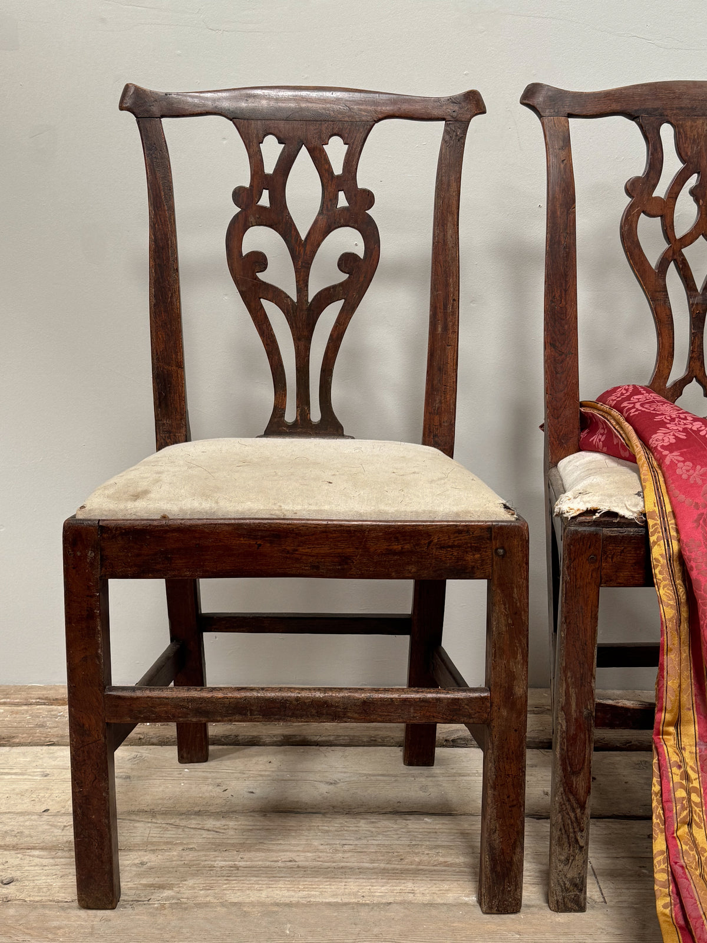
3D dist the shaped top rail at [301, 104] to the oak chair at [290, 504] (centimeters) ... 61
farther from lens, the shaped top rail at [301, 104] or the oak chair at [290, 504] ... shaped top rail
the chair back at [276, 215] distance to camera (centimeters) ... 160
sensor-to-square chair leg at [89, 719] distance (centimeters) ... 130
